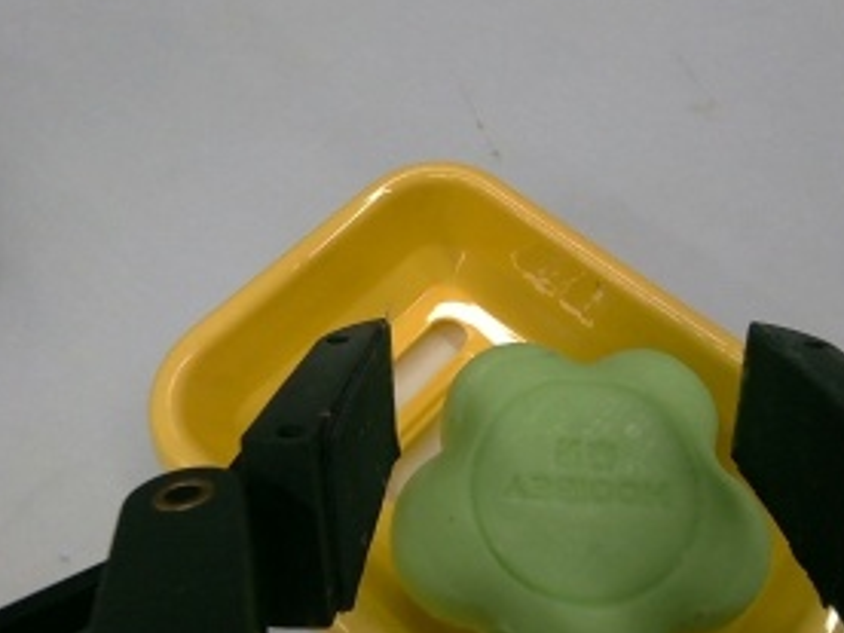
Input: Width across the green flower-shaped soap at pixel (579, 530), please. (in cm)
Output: 5.7 centimeters
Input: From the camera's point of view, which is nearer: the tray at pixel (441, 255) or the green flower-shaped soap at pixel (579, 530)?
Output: the green flower-shaped soap
